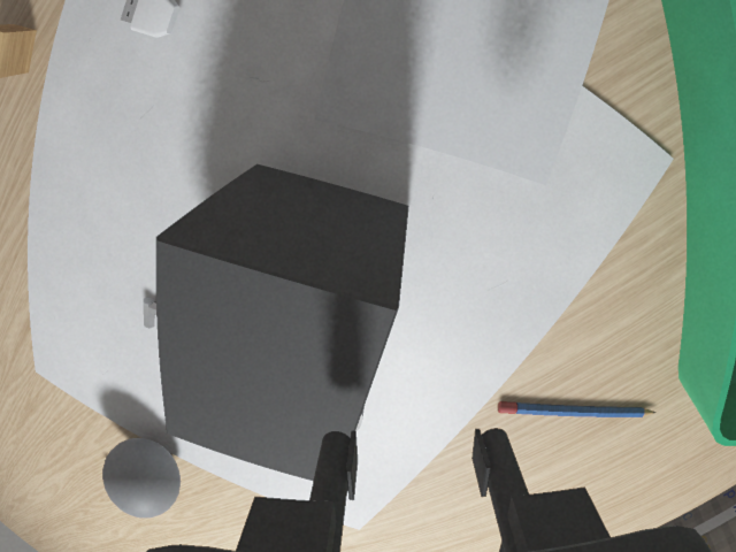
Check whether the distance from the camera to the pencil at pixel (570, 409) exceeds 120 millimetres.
Yes.
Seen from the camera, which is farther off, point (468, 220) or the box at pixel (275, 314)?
Point (468, 220).
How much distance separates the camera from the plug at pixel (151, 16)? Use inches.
It's about 6.4 inches away.
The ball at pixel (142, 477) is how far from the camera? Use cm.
Estimated at 26.8 centimetres.
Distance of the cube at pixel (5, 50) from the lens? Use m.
Its depth is about 0.158 metres.
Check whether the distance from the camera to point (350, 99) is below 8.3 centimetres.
No.
